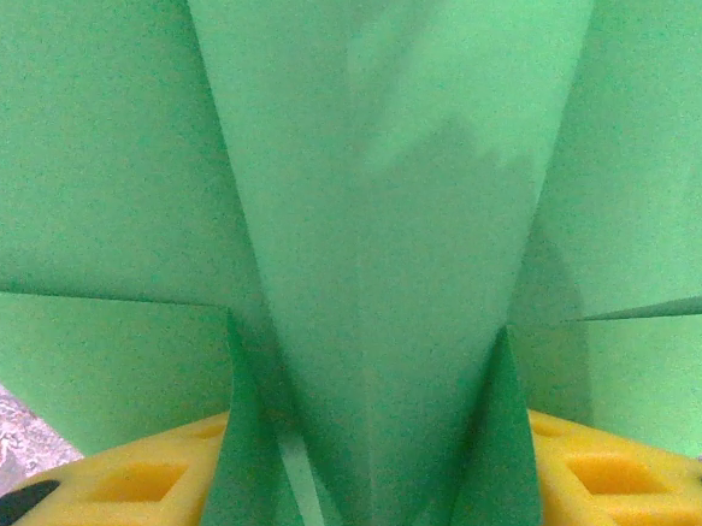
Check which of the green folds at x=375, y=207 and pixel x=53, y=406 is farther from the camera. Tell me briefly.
It's pixel x=53, y=406.
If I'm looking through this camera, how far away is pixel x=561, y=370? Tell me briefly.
It's 0.082 m away.
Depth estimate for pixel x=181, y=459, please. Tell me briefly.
The depth is 0.071 m.
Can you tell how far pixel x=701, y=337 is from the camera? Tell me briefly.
0.076 m from the camera.
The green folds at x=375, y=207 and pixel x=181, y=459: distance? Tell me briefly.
approx 0.048 m
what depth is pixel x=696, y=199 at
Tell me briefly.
About 0.067 m from the camera.
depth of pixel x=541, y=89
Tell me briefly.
Roughly 0.062 m from the viewpoint.
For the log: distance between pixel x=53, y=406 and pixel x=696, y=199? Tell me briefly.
It comes to 0.110 m.
